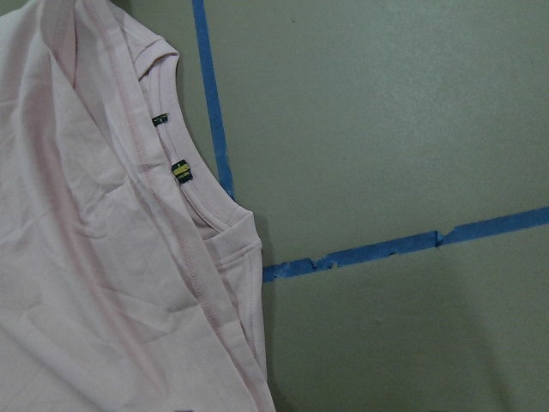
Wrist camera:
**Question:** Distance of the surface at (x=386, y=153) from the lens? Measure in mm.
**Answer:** It's roughly 262 mm from the lens.

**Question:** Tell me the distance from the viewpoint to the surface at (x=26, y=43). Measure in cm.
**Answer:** Estimated at 36.1 cm.

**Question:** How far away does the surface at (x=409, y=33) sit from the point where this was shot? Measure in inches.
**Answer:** Somewhere near 11.1 in.

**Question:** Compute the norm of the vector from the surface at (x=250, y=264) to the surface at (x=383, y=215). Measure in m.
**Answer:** My estimate is 0.091 m.

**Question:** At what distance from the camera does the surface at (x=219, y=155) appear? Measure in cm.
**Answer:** The depth is 28.9 cm.

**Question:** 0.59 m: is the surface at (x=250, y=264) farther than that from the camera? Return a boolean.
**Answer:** False

